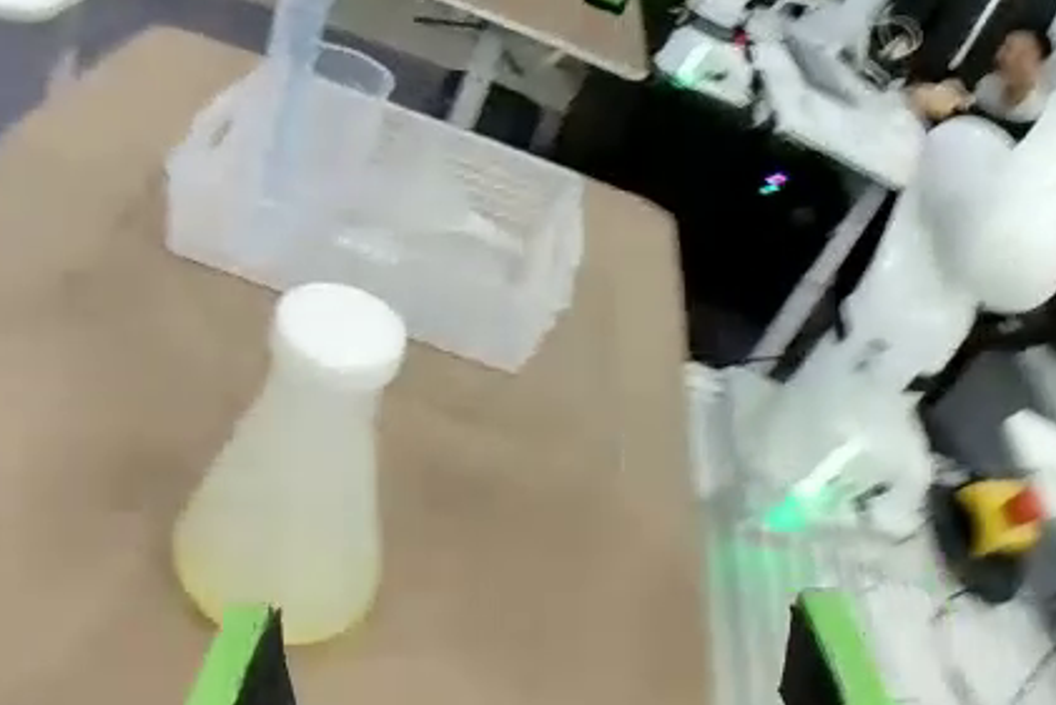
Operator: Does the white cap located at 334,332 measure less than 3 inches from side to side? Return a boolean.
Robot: true
